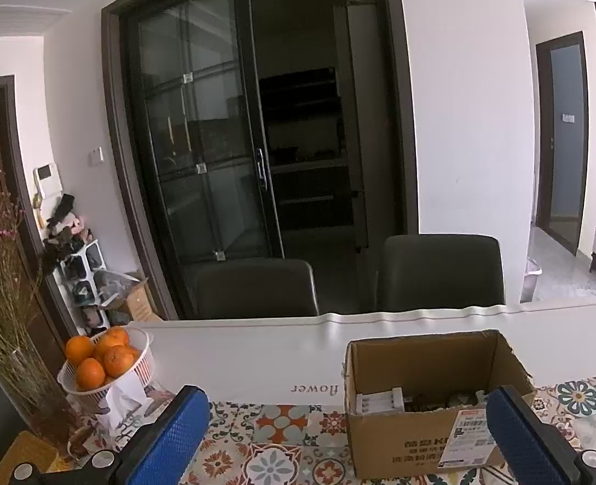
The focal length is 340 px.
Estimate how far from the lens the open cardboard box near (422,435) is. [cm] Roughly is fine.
The open cardboard box near (422,435) sits about 33 centimetres away.
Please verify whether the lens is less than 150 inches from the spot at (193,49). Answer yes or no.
Yes.
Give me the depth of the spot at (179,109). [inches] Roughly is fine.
Depth: 65 inches.
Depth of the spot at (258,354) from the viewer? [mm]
Estimated at 725 millimetres.
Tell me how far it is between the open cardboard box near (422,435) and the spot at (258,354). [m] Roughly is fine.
About 0.46 metres apart.
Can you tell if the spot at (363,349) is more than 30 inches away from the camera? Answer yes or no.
No.
